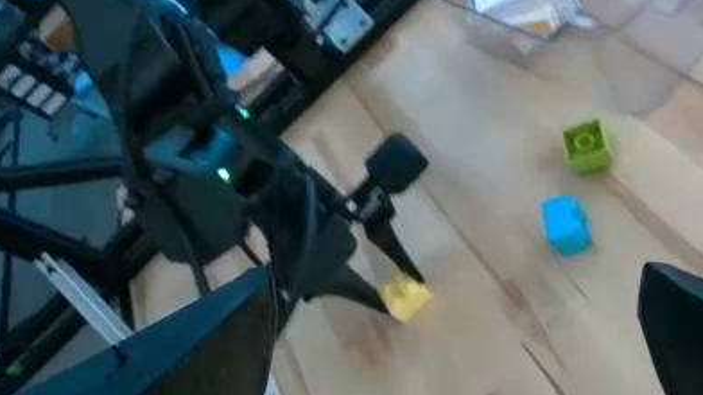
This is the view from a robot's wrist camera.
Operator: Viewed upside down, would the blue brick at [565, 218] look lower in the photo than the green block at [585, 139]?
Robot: no
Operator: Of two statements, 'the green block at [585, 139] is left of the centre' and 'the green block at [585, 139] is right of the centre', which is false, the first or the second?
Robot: the first
